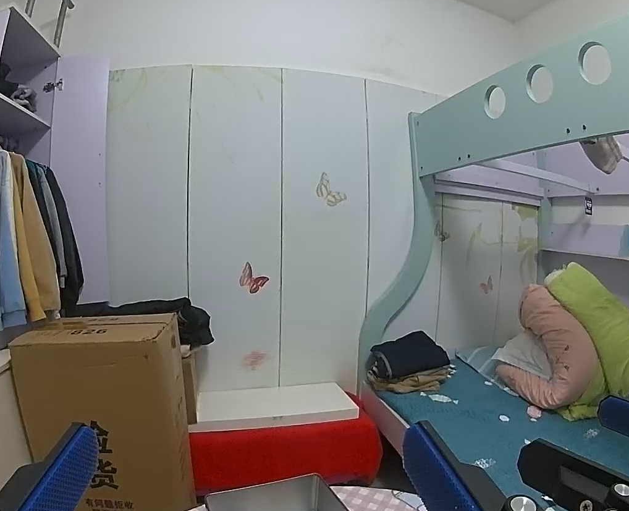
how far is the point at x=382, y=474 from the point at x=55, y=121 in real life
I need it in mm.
About 2170 millimeters.

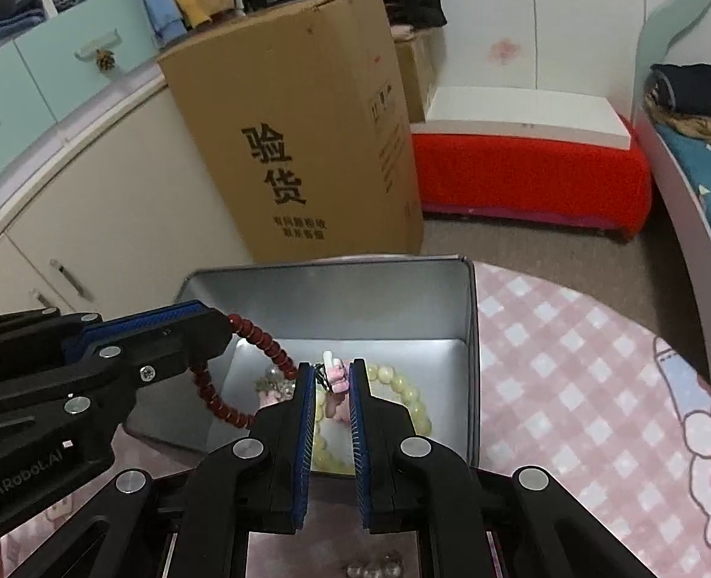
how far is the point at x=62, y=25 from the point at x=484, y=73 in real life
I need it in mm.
About 1300 millimeters.

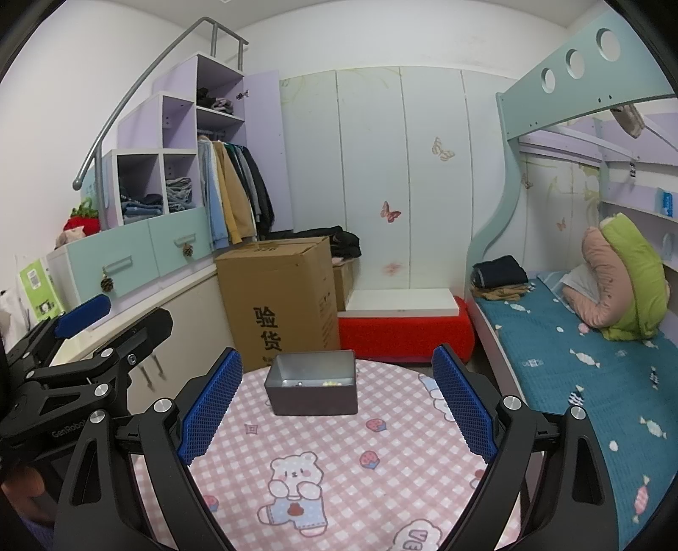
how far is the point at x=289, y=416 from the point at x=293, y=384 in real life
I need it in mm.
About 79 millimeters.

